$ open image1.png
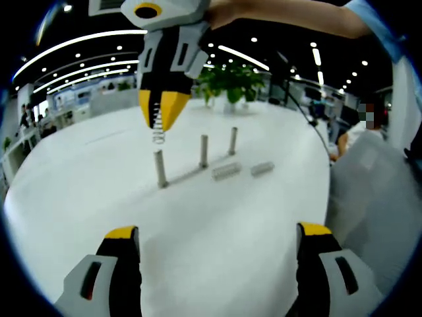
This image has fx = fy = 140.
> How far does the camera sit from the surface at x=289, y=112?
Looks like 47.6 in.
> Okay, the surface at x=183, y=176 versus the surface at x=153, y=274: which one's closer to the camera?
I'd say the surface at x=153, y=274.
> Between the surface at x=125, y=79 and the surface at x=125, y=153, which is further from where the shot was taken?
The surface at x=125, y=79 is farther.
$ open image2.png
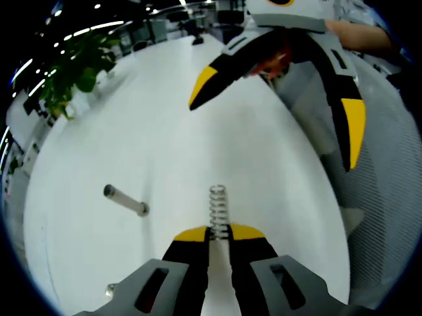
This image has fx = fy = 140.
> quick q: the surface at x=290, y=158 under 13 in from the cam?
yes
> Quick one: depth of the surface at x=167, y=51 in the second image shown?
Depth: 22.4 in.
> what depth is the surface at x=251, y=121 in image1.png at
About 23.4 in.
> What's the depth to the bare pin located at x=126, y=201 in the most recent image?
Estimated at 4.0 in.
